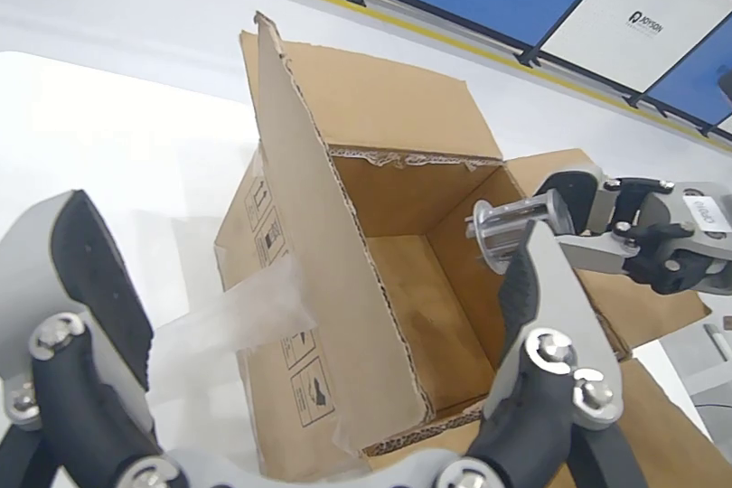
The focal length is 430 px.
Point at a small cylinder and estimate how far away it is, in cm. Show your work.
Position in the image: (500, 228)
Edges: (478, 244), (561, 197)
Size in pixels = √((561 - 478)² + (244 - 197)²) = 95 px
True size ≈ 6.1 cm
Distance = focal length × true size / size in pixels = 430 × 6.1 / 95 = 27.6 cm
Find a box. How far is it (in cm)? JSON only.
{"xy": [370, 168], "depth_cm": 43.6}
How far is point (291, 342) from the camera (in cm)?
30.1
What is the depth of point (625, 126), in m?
3.143
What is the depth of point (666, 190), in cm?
27.6
